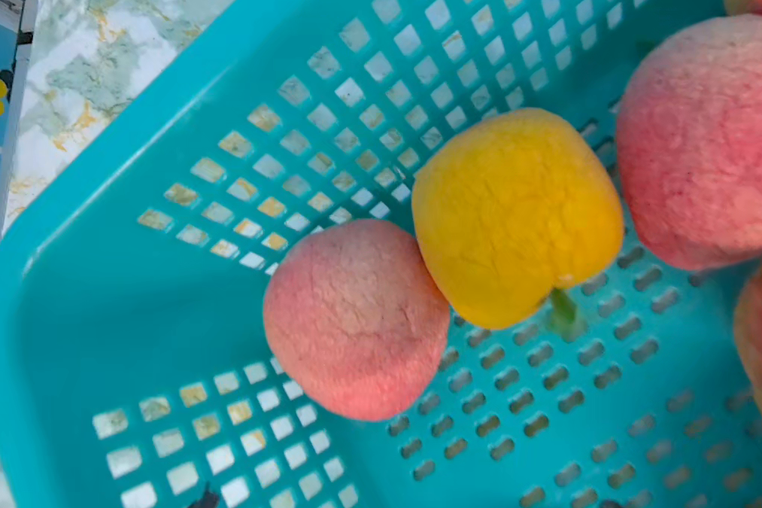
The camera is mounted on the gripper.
Question: To make the centring error on the teal basket located at 54,303 worse, should the camera be rotated right or left?
Answer: right

Question: Which half of the photo could be discarded by mistake without losing the part of the teal basket located at 54,303, left or right?
Answer: right

